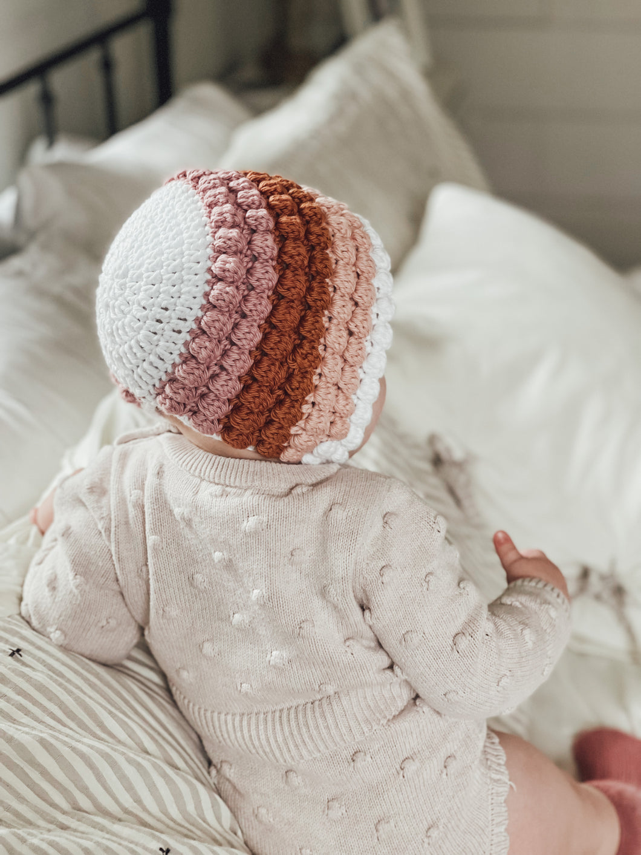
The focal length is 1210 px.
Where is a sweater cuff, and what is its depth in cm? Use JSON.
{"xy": [542, 587], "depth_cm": 75.4}
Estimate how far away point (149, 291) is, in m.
0.644
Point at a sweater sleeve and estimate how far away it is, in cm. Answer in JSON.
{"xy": [454, 616], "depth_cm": 69.8}
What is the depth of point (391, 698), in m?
0.722
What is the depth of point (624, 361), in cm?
105.7
